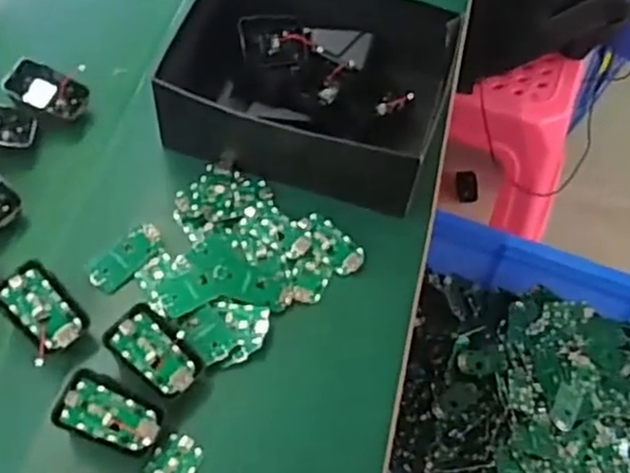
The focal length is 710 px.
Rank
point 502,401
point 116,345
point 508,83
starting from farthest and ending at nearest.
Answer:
1. point 508,83
2. point 502,401
3. point 116,345

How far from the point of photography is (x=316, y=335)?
0.562 metres

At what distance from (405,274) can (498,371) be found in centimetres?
32.5

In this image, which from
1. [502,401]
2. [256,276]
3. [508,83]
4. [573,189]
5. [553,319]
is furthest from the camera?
[573,189]

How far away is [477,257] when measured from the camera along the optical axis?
0.970 meters

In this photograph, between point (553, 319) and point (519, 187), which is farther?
point (519, 187)

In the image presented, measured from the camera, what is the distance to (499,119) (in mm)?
1063

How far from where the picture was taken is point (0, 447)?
49.7 centimetres

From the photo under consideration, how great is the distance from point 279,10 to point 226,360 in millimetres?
349

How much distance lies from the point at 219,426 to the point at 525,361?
0.494 metres

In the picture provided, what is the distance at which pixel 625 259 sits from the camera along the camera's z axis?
1.536 metres

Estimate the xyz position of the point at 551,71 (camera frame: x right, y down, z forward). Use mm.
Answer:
(371, -258, 1097)

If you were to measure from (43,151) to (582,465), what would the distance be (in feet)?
2.188

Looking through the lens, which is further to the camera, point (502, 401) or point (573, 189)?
point (573, 189)

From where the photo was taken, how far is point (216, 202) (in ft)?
1.979

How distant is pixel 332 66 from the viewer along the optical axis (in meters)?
0.688

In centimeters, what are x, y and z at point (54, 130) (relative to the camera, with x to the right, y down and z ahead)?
(-24.4, -9.9, 67.1)

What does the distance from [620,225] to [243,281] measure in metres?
1.220

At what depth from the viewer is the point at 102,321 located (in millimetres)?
558

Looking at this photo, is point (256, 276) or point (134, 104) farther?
point (134, 104)

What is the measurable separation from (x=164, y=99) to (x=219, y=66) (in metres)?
0.075

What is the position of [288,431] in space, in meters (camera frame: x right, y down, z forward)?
(-0.020, 0.145, 0.524)

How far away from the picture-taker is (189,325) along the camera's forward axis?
0.549 metres
